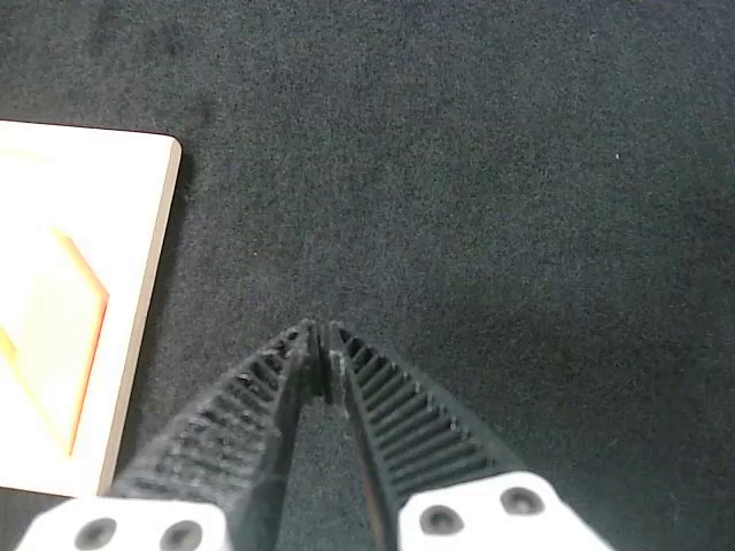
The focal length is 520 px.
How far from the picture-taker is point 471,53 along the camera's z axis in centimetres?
19.7

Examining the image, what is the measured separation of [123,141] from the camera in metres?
0.19

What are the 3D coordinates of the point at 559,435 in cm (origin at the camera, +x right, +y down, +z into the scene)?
(6.3, 5.3, 16.7)

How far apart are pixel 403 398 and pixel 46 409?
130 millimetres

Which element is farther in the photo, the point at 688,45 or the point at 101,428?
the point at 688,45

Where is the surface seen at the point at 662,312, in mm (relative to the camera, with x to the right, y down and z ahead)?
(100, 15, 174)

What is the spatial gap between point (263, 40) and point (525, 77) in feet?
0.33

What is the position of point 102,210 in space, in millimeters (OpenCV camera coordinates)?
(-90, -20, 184)

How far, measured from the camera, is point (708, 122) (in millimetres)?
189

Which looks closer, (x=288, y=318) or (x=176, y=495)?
(x=176, y=495)

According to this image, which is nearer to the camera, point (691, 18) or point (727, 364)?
point (727, 364)

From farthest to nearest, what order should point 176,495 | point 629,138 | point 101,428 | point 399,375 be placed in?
point 629,138
point 101,428
point 399,375
point 176,495

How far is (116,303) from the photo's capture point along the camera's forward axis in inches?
6.93

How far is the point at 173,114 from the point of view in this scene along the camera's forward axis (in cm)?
19.4

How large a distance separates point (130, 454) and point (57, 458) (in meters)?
0.02

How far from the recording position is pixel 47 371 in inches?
6.79

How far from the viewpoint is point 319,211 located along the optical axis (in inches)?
7.26

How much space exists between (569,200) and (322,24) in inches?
4.47

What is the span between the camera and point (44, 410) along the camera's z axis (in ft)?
0.56

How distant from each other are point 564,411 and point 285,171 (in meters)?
0.12

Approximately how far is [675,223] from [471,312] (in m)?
0.08

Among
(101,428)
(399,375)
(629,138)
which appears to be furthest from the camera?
(629,138)

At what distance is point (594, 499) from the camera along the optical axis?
0.16m
